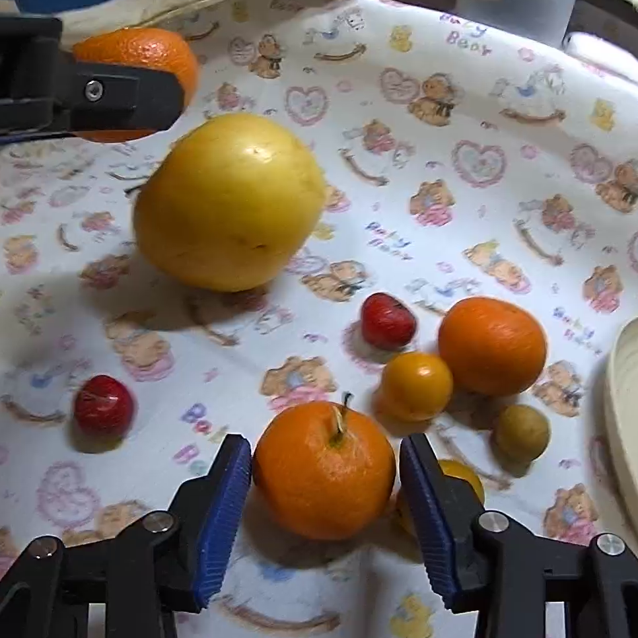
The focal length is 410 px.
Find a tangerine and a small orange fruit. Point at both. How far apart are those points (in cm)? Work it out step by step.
Tangerine: at (492, 345), depth ≈ 15.0 cm
Small orange fruit: at (416, 385), depth ≈ 14.8 cm
Gap across the image ≈ 3.5 cm
Depth gap = 15.0 - 14.8 = 0.2 cm
Distance = √(gap across the image² + depth gap²) = √(3.5² + 0.2²) = 3.5 cm
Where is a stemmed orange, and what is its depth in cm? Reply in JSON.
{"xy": [323, 469], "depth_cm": 10.8}
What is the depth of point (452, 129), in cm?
22.7
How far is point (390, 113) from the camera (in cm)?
24.0
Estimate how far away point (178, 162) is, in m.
0.142
